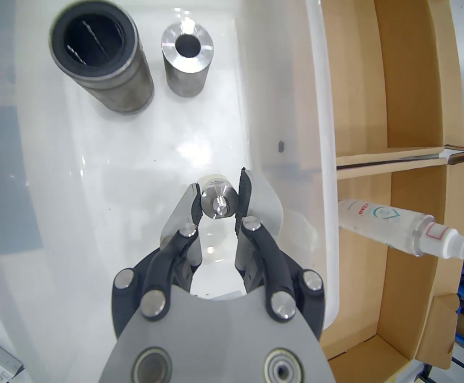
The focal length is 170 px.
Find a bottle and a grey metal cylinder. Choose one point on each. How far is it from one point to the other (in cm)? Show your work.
Bottle: pixel (374, 223), depth ≈ 17.0 cm
Grey metal cylinder: pixel (187, 48), depth ≈ 12.7 cm
Gap across the image ≈ 23.4 cm
Depth gap = 17.0 - 12.7 = 4.3 cm
Total distance = √(gap across the image² + depth gap²) = √(23.4² + 4.3²) = 23.8 cm
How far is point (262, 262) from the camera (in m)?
0.072
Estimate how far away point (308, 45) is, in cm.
9.8
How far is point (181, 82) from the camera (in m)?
0.143
